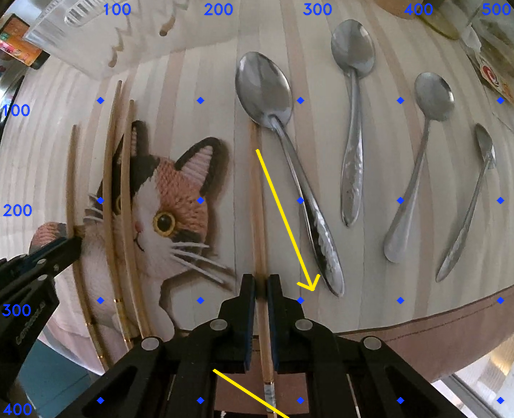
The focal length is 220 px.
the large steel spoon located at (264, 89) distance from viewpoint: 0.135 m.
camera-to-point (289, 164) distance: 0.129 m.
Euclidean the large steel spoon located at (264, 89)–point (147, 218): 0.119 m.
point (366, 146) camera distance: 0.132 m.
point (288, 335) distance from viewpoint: 0.068 m.
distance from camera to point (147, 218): 0.141 m.
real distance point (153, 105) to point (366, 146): 0.164 m.
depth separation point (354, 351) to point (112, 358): 0.067 m.
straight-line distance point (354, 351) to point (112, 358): 0.186 m.
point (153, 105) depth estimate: 0.153 m.
